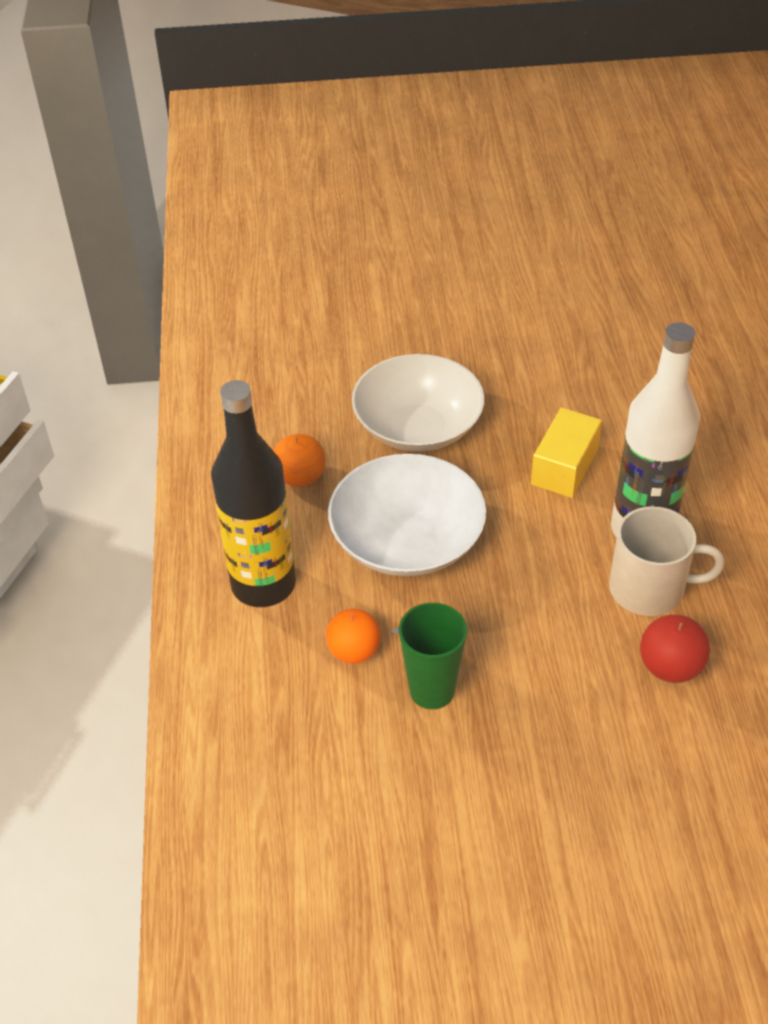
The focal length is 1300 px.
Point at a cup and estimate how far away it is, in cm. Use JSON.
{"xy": [432, 638], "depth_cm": 137.4}
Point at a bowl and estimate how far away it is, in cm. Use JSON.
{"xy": [407, 514], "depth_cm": 156.5}
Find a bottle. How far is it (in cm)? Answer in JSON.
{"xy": [252, 506], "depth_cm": 135.3}
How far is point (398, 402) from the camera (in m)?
1.69
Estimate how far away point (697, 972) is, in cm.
118.8
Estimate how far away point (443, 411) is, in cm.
168.2
